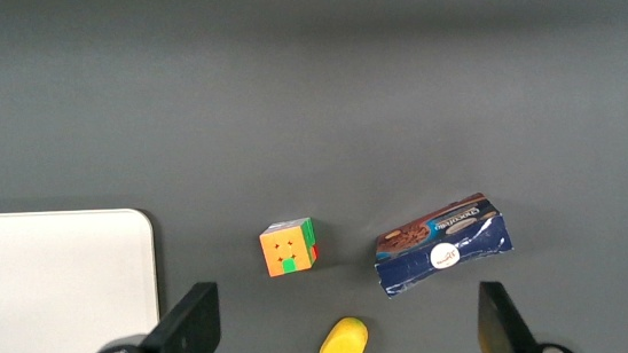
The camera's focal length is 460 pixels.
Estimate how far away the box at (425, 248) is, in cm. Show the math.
Real size ≈ 15.5 cm
Edges: (376, 268), (503, 218)
Size in the image = sqrt((503 - 376)^2 + (268 - 218)^2) = 136 px
Distance from the camera = focal length * real size / size in the image = 460 * 15.5 / 136 = 52.4 cm
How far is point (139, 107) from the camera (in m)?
0.63
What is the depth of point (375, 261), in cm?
59.1
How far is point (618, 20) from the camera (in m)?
0.61
